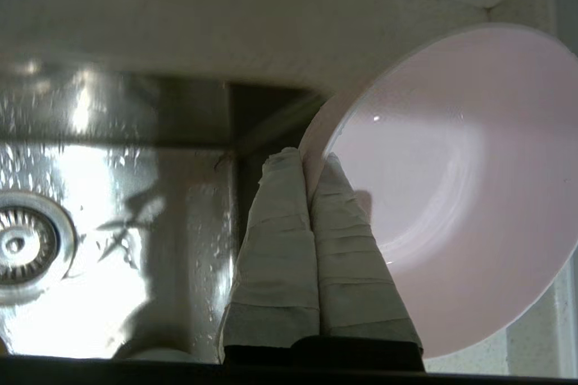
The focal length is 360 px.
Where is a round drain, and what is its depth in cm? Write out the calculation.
Pixel: (8, 237)
Edges: (6, 191), (6, 302)
Span in the image = 302 - 191 = 111 px
Actual span ≈ 11.3 cm
Depth = focal length · actual span / span in the image = 360 · 11.3 / 111 = 36.6 cm
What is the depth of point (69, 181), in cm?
39.2
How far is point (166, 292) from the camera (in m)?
0.420
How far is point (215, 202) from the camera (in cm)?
44.9
